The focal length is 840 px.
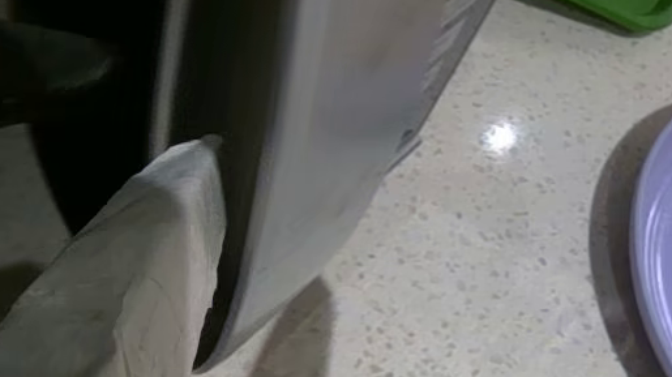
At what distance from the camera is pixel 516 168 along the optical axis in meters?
0.334

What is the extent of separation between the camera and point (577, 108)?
354 millimetres

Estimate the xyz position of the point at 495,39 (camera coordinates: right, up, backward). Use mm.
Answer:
(69, 64, -358)

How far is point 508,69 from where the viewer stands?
35.3 cm

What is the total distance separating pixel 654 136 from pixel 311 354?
0.183m

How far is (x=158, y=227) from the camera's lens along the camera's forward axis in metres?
0.103

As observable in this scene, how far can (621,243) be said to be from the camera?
1.087 ft

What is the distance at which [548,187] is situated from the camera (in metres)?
0.334

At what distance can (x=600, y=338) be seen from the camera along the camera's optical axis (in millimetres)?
311

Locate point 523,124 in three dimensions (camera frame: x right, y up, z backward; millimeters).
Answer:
(78, 27, -343)

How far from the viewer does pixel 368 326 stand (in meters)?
0.294

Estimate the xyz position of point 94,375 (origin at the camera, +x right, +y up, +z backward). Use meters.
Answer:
(-0.022, -0.017, -0.081)

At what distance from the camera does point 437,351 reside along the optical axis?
294 millimetres
